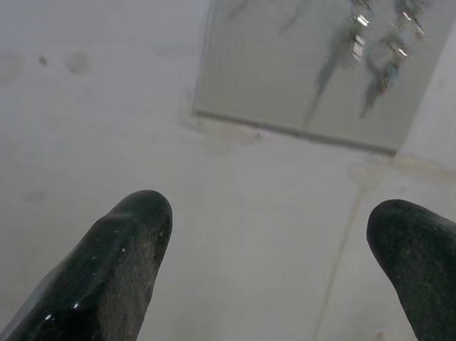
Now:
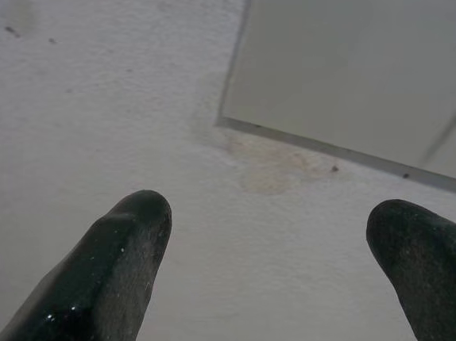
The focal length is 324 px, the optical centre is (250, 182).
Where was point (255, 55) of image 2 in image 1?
[194, 80]
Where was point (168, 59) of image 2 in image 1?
[150, 86]
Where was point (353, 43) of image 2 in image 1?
[240, 71]
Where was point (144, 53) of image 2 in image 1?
[138, 84]
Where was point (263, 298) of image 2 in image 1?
[219, 226]
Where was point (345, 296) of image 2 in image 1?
[268, 217]
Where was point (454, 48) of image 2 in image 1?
[287, 69]
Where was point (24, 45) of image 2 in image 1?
[74, 86]
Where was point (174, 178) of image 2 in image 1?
[158, 152]
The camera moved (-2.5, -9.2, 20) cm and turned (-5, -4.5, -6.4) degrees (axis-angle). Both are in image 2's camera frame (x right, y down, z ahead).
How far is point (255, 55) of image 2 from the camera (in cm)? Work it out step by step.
Match in image 1: (194, 80)
Lens distortion: small
Without the rotation = (194, 80) rotated by (5, 4.5, 6.4) degrees = (232, 45)
Shift in x = 232 - 255 = -23 px
Pixels from centre = 232 - 250 = -18 px
Depth = (focal length * move right - pixels from centre * move ahead) / shift = (324 * (-2.5) - (-18) * 20) / (-23) = (-810 - (-360)) / (-23) = -450 / (-23) = 19.6 cm
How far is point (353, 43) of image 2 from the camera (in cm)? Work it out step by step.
Match in image 1: (240, 71)
Lens distortion: small
Without the rotation = (240, 71) rotated by (5, 4.5, 6.4) degrees = (280, 39)
Shift in x = 280 - 353 = -73 px
Pixels from centre = 280 - 250 = 30 px
Depth = (focal length * move right - pixels from centre * move ahead) / shift = (324 * (-2.5) - 30 * 20) / (-73) = (-810 - 600) / (-73) = -1410 / (-73) = 19.3 cm
